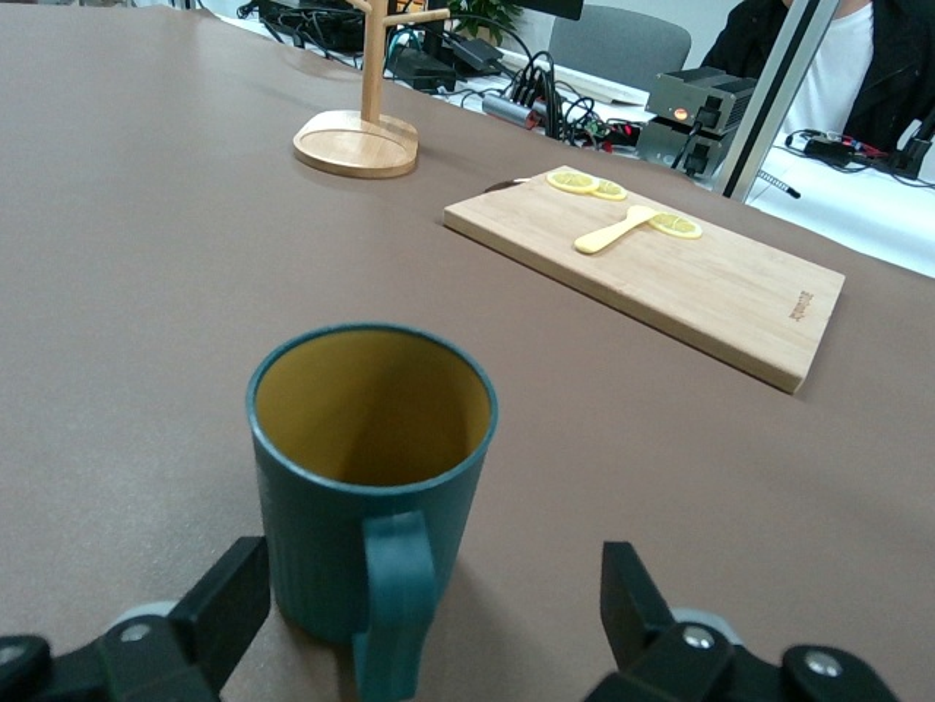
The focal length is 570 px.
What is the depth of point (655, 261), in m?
0.51
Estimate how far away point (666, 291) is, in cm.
46.5
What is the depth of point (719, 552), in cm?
28.0
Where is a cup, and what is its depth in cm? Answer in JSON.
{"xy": [371, 467], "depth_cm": 26.1}
